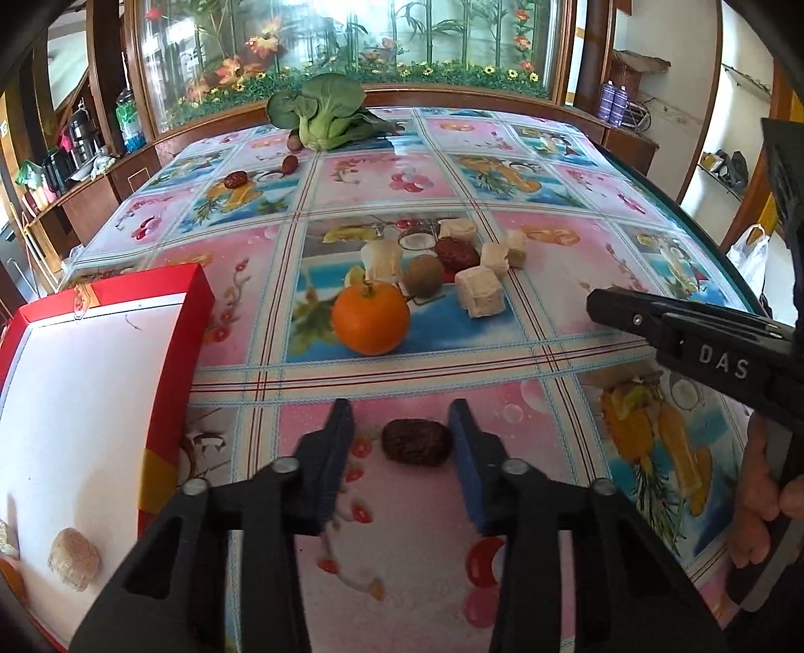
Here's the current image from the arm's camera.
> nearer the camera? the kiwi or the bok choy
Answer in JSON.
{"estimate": "kiwi"}
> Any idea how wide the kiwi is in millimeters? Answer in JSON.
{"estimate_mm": 22}
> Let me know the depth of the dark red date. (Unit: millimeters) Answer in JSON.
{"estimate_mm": 110}
